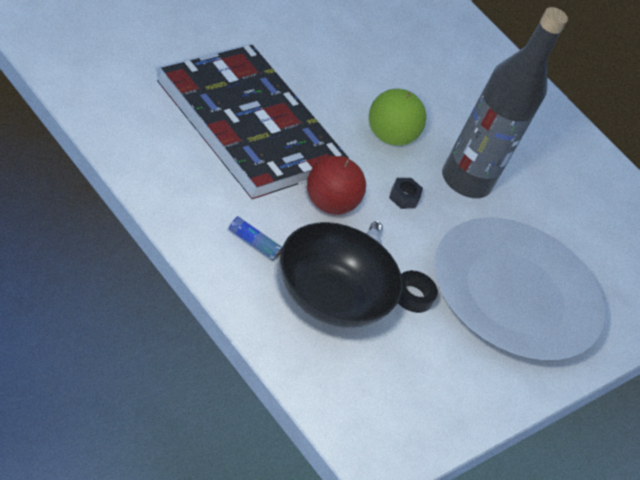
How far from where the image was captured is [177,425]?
2862 millimetres

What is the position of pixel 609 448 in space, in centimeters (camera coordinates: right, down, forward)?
(59.6, 42.9, 316.3)

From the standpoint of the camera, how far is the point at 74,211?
313.8cm

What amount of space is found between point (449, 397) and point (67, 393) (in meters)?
1.162

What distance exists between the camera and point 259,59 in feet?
6.986

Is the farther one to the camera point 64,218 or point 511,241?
point 64,218

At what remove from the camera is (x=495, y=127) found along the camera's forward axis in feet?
6.626

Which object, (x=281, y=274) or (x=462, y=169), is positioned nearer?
(x=281, y=274)

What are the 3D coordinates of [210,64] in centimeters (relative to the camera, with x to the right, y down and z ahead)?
(-14.9, -23.9, 209.0)

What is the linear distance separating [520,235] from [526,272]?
0.059 metres

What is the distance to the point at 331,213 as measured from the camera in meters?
1.982

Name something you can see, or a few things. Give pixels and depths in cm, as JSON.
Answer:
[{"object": "bowl", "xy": [340, 274], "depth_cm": 193.0}]

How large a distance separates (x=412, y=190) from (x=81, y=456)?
989mm

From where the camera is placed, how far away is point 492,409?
1.865m

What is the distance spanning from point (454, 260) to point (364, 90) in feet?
1.076

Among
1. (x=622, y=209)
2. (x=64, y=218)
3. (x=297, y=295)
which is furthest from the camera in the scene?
(x=64, y=218)

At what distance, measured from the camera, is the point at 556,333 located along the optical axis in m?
1.978

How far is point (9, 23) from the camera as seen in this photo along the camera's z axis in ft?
6.744
